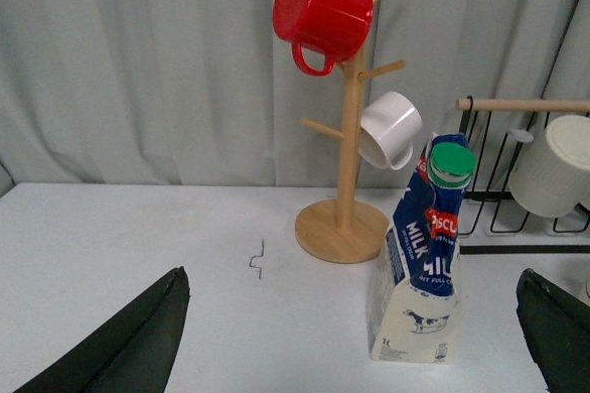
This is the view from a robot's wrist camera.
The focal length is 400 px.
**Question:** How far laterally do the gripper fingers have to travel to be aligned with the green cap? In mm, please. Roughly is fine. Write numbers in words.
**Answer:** right by eighty-seven millimetres

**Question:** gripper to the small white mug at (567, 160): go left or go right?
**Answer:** right

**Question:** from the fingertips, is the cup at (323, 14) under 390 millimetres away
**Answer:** yes

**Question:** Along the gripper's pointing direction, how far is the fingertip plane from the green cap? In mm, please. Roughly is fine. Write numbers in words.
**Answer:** one hundred sixty-one millimetres

